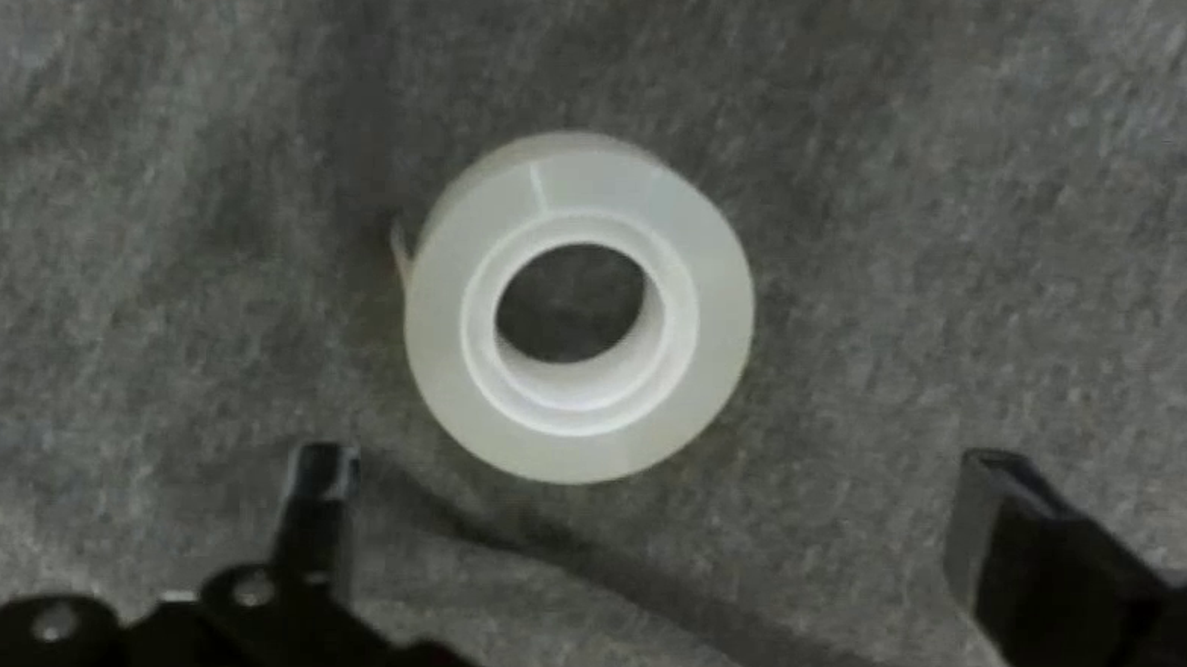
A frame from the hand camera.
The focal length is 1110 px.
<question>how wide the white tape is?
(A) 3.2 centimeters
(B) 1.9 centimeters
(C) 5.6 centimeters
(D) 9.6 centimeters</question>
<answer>C</answer>
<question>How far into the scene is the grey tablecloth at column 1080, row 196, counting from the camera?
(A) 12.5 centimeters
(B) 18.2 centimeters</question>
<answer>B</answer>
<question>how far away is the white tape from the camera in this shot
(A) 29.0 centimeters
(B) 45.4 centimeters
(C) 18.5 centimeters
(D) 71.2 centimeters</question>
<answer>C</answer>
